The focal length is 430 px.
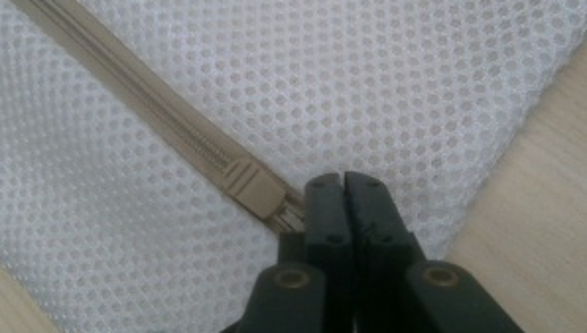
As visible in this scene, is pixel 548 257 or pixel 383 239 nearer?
pixel 383 239

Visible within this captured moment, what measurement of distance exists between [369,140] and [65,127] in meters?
0.096

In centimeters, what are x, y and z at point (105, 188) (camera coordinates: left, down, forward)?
(5.2, 0.6, 11.9)

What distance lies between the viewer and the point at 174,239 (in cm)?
11.0

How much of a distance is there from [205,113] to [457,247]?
0.073m

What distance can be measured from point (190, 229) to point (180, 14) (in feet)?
0.225

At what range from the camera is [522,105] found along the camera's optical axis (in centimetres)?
11.3

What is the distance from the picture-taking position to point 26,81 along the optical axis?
0.139 m

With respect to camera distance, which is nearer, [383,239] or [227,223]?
[383,239]

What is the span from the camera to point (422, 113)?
11.8 centimetres

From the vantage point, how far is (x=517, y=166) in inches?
4.49

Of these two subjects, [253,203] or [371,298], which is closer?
[371,298]

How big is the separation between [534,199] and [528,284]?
22mm

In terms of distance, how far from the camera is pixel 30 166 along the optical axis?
5.29 inches

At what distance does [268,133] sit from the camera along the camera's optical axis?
0.360 feet

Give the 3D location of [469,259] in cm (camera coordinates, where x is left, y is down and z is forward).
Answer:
(-4.3, 2.3, 10.4)

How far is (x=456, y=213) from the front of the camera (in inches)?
3.94

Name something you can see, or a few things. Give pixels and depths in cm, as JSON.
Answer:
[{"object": "beige slider", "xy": [245, 182], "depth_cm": 10.5}]
